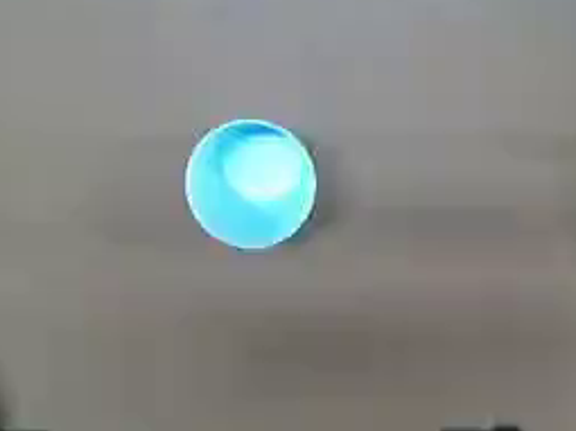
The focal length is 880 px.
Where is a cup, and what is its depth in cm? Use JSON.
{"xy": [251, 183], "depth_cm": 58.8}
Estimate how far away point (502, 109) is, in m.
0.582
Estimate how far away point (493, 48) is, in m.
0.576
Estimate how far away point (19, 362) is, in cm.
62.4
